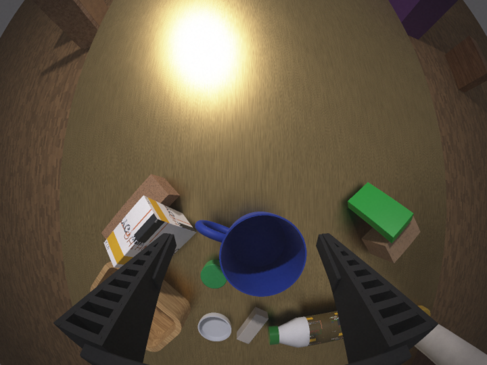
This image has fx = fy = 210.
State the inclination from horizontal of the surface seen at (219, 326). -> 0°
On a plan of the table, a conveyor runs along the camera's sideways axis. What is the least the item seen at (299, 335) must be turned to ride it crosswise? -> 90°
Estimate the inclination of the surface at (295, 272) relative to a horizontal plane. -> 89°
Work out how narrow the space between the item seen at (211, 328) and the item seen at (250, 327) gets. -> 1.0 cm
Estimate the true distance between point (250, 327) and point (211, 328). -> 6.5 cm
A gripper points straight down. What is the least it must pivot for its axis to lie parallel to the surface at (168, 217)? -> 0°
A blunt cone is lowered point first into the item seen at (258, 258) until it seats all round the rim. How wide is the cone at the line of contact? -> 8.3 cm
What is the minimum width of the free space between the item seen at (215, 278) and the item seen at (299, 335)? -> 9.5 cm
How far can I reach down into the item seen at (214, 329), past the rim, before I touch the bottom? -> 0.9 cm
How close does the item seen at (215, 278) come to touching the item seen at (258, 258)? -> 1.6 cm
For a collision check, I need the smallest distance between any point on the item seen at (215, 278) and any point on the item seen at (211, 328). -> 5.2 cm
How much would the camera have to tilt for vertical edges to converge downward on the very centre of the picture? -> 5°
